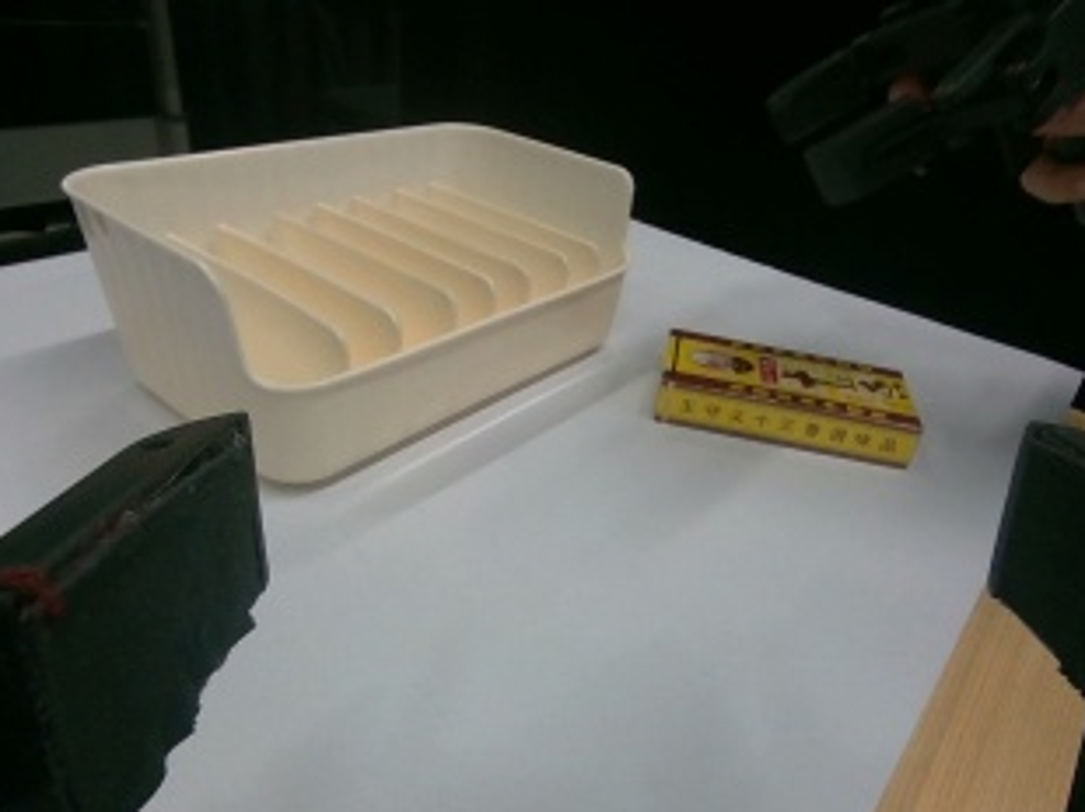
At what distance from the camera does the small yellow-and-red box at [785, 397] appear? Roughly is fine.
That's 14 in.
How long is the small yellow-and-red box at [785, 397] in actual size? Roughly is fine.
Maybe 5 in.
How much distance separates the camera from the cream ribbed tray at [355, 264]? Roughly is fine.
Approximately 13 in.
